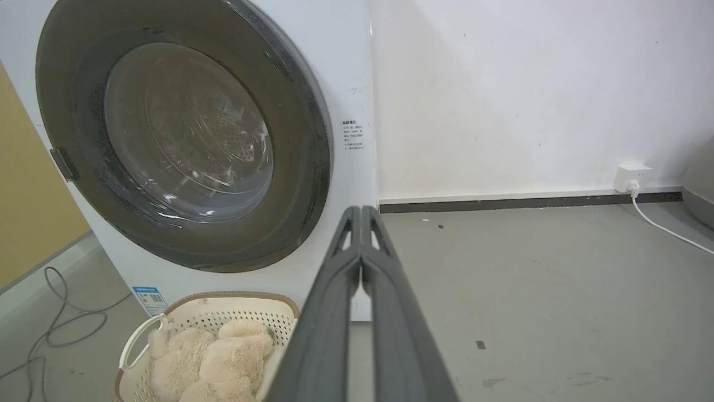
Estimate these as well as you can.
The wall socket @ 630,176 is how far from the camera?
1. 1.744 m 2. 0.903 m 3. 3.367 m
2.
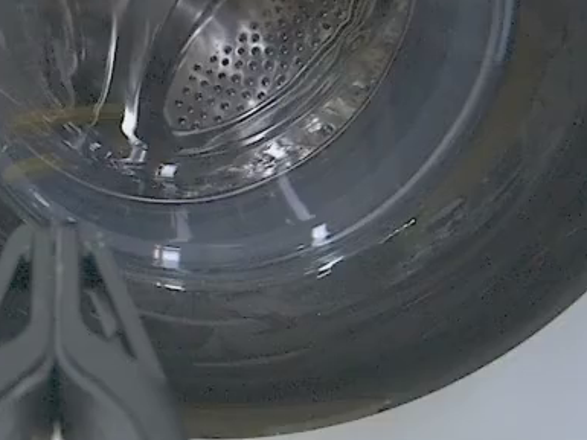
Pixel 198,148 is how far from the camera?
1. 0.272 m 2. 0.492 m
2.
